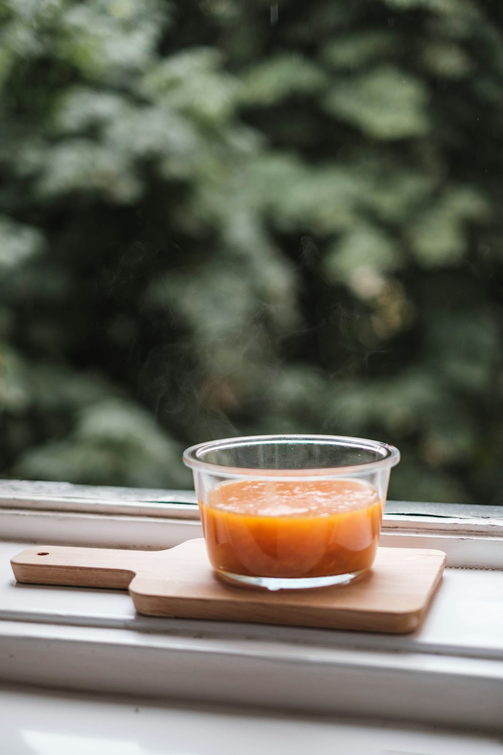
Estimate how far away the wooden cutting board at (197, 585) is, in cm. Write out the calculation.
Edges: (13, 574), (435, 593)
Actual size ≈ 25.8 cm
Apparent size = √((435 - 13)² + (593 - 574)²) = 422 px
Focal length ≈ 1790 px
Distance = focal length × actual size / apparent size = 1790 × 25.8 / 422 = 109.4 cm
